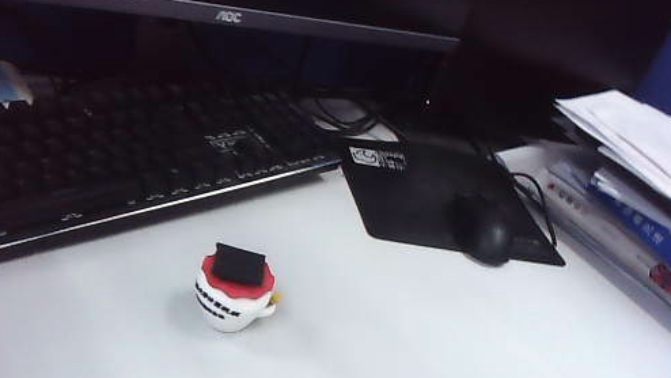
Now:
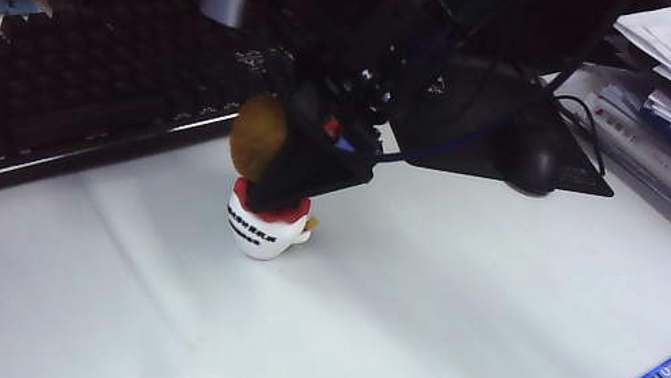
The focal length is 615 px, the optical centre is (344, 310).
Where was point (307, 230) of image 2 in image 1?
[272, 304]
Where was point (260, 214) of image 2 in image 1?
[224, 290]
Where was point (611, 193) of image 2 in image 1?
[563, 263]
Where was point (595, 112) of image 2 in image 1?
[547, 186]
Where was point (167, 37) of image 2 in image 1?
[142, 122]
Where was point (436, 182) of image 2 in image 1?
[398, 255]
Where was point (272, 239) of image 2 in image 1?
[236, 314]
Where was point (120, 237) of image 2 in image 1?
[91, 314]
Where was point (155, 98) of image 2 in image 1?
[129, 181]
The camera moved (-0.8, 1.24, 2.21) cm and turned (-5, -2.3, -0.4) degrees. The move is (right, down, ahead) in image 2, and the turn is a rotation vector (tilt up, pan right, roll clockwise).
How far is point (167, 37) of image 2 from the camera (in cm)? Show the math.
In image 1: (142, 122)
Lens distortion: small
Without the rotation = (142, 122) rotated by (5, 2.3, 0.4) degrees = (165, 63)
Parallax in y = 63 − 37 = 26 px
Pixels from centre = 63 − 310 = -247 px
Depth = (focal length × move down − pixels from centre × move ahead) ÷ parallax = (615 × 1.24 − (-247) × 2.21) ÷ 26 = (762.6 − (-545.87)) ÷ 26 = 1308.47 ÷ 26 = 50.3 cm
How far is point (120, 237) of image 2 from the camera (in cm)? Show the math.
In image 1: (91, 314)
Lens distortion: small
Without the rotation = (91, 314) rotated by (5, 2.3, 0.4) degrees = (119, 259)
Parallax in y = 259 − 237 = 22 px
Pixels from centre = 259 − 310 = -51 px
Depth = (focal length × move down − pixels from centre × move ahead) ÷ parallax = (615 × 1.24 − (-51) × 2.21) ÷ 22 = (762.6 − (-112.71)) ÷ 22 = 875.31 ÷ 22 = 39.8 cm
